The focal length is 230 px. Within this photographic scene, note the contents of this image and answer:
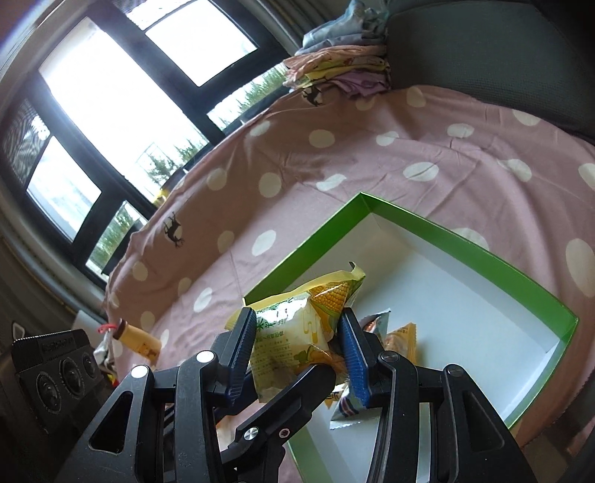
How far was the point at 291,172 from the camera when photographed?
552 mm

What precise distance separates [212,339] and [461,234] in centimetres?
43.2

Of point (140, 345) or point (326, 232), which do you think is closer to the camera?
point (326, 232)

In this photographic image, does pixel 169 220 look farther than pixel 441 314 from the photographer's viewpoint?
Yes

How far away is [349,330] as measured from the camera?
0.316ft

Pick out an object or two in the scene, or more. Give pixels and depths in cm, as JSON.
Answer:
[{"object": "yellow bottle", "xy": [136, 338], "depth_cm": 46.0}]

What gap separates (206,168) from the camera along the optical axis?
0.62m

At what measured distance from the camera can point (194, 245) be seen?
2.055 ft

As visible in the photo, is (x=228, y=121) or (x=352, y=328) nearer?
(x=352, y=328)

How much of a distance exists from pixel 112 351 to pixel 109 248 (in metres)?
0.84

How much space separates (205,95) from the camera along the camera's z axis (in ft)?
3.15

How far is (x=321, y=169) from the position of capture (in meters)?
0.52

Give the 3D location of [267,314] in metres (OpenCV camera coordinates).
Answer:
(-0.015, 0.032, 0.118)

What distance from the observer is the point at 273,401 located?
84 mm

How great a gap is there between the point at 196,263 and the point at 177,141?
3.010 ft

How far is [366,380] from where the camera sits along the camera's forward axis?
6.9cm

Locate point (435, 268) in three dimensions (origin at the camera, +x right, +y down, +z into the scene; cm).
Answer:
(15.2, 1.5, 21.6)

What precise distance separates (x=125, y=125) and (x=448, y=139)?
1495mm
